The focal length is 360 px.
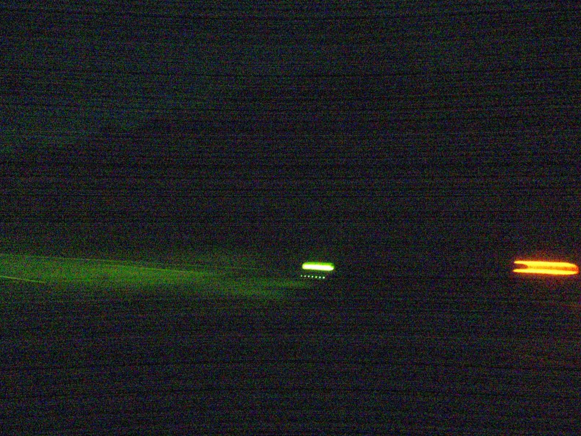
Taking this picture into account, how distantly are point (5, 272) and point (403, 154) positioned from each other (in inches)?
717

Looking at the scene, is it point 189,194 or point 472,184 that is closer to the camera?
point 472,184

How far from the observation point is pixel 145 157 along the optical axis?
101 feet

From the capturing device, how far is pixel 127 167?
1290 inches

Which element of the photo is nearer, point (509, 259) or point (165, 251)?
point (509, 259)

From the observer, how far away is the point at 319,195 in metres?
23.4

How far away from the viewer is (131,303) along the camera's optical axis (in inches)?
284

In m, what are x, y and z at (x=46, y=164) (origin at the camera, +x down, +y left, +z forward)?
(-6.29, 29.97, 43.20)

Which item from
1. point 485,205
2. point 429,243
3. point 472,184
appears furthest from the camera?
point 472,184

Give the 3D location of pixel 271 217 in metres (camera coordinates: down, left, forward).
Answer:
(-0.04, 1.13, 21.33)

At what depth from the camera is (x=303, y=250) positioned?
50.3 ft

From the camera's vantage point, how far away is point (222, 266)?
14747mm

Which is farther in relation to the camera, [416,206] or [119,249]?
[119,249]

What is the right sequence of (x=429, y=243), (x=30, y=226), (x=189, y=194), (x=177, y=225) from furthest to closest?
(x=30, y=226)
(x=189, y=194)
(x=177, y=225)
(x=429, y=243)

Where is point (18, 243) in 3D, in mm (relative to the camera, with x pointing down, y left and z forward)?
(1934, 21075, 27096)

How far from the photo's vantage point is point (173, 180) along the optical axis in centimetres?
2857

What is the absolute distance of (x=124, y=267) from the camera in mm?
14070

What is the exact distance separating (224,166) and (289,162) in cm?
569

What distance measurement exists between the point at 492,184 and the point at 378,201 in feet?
19.0

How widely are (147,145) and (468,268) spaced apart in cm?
3182

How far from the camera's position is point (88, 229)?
27402 millimetres

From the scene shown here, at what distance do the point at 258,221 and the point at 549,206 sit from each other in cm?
1431

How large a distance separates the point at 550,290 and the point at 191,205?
74.3 ft
